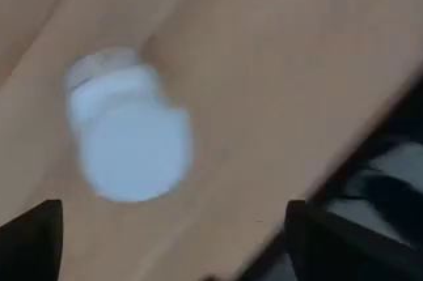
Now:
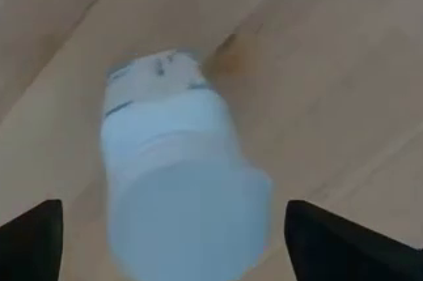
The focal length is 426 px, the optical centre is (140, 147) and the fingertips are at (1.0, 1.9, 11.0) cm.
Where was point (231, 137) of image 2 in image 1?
[160, 92]
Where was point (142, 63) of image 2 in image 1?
[91, 57]
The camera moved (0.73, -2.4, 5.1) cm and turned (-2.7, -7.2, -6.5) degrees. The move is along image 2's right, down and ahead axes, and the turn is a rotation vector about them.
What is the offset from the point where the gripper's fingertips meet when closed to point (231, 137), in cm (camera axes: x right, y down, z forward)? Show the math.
Match in image 1: (160, 92)
Lens distortion: small
Without the rotation = (160, 92) rotated by (2.7, 7.2, 6.5) degrees = (222, 76)
Disparity in y = 76 - 137 = -61 px
Pixels from centre = 76 - 147 = -71 px
Depth = (focal length · move down - pixels from centre · move ahead) / disparity = (426 · (-2.4) - (-71) · 5.1) / (-61) = (-1022.4 - (-362.1)) / (-61) = -660.3 / (-61) = 10.8 cm
Right of the camera = (x - centre x) · depth / focal length = (231 - 140) · 10.8 / 426 = 2.3 cm
Down from the camera = (y - centre y) · depth / focal length = (137 - 147) · 10.8 / 426 = -0.3 cm
Offset = (right, down, depth) - fingertips = (2.3, -0.3, 10.8) - (1.0, 1.9, 11.0) = (1.3, -2.2, -0.2) cm
Between the fingers? no
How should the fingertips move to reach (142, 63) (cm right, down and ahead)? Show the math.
Match in image 1: (91, 57)
Lens distortion: small
Without the rotation = (91, 57) rotated by (2.7, 7.2, 6.5) degrees = (156, 34)
Disparity in y = 34 - 63 = -29 px
Pixels from centre = 34 - 147 = -113 px
Depth = (focal length · move down - pixels from centre · move ahead) / disparity = (426 · (-2.4) - (-113) · 5.1) / (-29) = (-1022.4 - (-576.3)) / (-29) = -446.1 / (-29) = 15.4 cm
Right of the camera = (x - centre x) · depth / focal length = (142 - 140) · 15.4 / 426 = 0.1 cm
Down from the camera = (y - centre y) · depth / focal length = (63 - 147) · 15.4 / 426 = -3.0 cm
Offset = (right, down, depth) - fingertips = (0.1, -3.0, 15.4) - (1.0, 1.9, 11.0) = (-0.9, -4.9, 4.4) cm
Between the fingers? no
